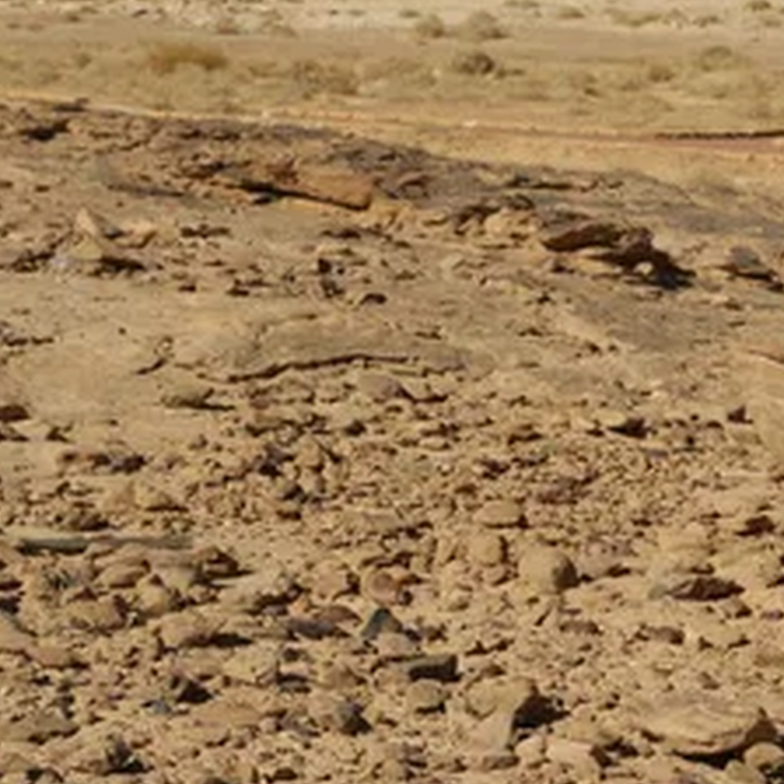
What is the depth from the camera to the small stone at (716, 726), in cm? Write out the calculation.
Opposite edges: (640, 726), (775, 726)
True size across the view ≈ 33.8 cm
Size in pixels = 775 - 640 = 135 px
Focal length ≈ 2330 px
Distance = focal length · true size / size in pixels = 2330 · 33.8 / 135 = 583.4 cm
